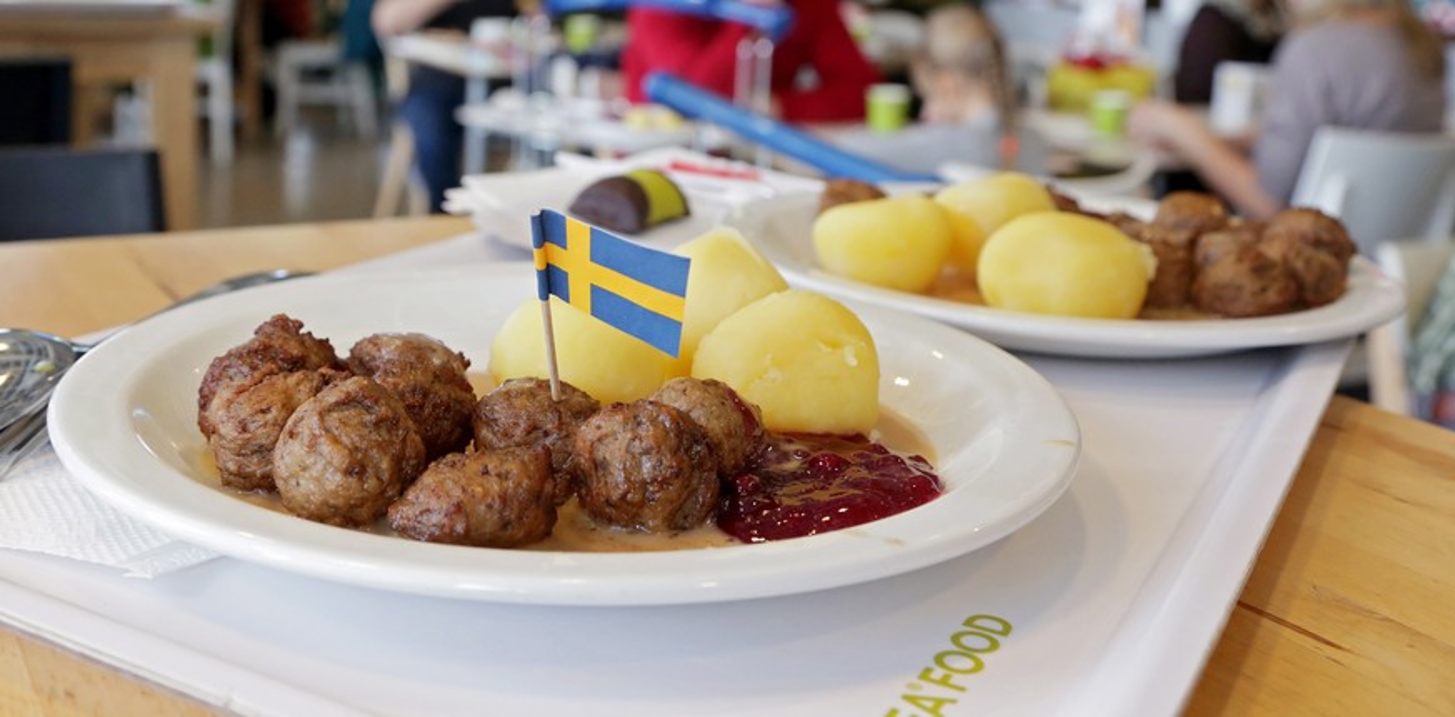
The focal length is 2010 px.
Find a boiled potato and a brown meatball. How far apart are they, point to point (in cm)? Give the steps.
Boiled potato: pixel (1065, 267), depth ≈ 70.8 cm
Brown meatball: pixel (480, 499), depth ≈ 50.1 cm
Gap across the image ≈ 19.3 cm
Depth gap = 70.8 - 50.1 = 20.7 cm
Straight-line distance = √(gap across the image² + depth gap²) = √(19.3² + 20.7²) = 28.3 cm
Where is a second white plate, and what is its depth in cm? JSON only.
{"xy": [1069, 330], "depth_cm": 68.2}
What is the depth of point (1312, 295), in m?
0.752
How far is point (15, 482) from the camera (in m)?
0.545
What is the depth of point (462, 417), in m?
0.555
